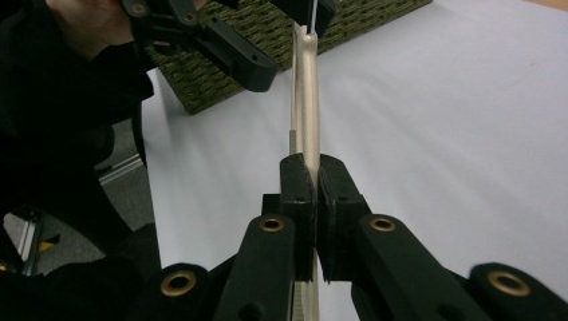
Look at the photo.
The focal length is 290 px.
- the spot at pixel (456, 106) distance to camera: 0.277 m.
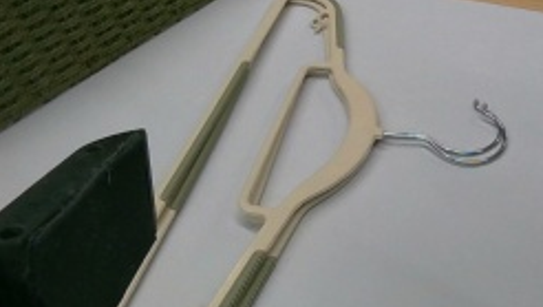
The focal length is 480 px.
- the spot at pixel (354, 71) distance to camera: 0.376 m.
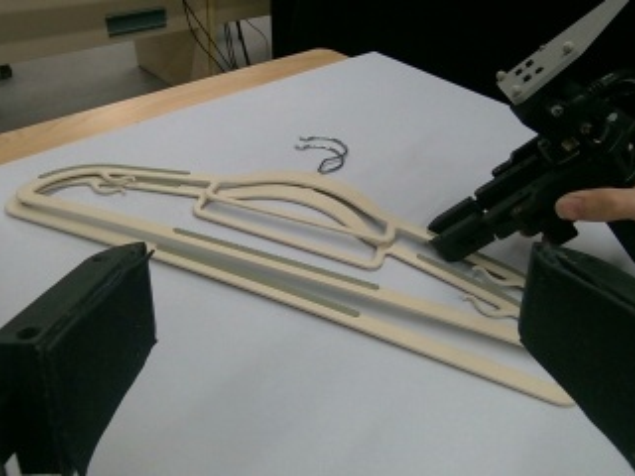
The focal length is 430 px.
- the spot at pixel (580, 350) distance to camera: 0.082 m.
